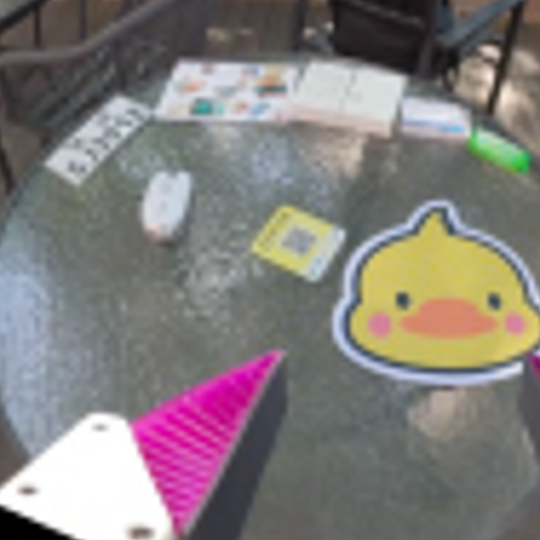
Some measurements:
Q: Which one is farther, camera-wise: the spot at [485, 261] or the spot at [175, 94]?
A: the spot at [175, 94]
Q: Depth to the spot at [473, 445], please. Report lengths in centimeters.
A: ~43.4 centimeters
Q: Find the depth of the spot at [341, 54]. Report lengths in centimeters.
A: ~130.4 centimeters
